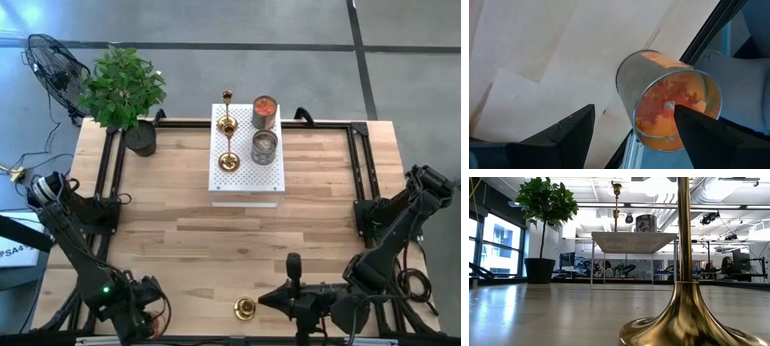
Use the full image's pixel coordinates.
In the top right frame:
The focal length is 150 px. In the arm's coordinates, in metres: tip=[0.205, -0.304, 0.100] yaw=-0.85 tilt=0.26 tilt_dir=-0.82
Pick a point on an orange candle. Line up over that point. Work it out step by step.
Orange candle: pixel (666, 108)
Spot straight below the gripper: (632, 109)
Gap right in the picture ~ 0.035 m
Gap up in the picture ~ -0.008 m
Picture right, in the arm's axes = (cos(yaw), sin(yaw)) = (cos(-0.85), sin(-0.85)) = (0.660, -0.751)
Picture up, in the arm's axes = (-sin(yaw), cos(yaw)) = (0.751, 0.660)
Move = gap right * picture right + gap up * picture up = 0.035 * (0.660, -0.751) + (-0.008) * (0.751, 0.660) = (0.017, -0.032) m
New position = tip + move = (0.205, -0.304) + (0.017, -0.032) = (0.222, -0.336) m
Distance to move = sqrt(0.017**2 + (-0.032)**2) = 0.036 m
Already lined up (within 0.02 m)? 0.036 >= 0.02, so no
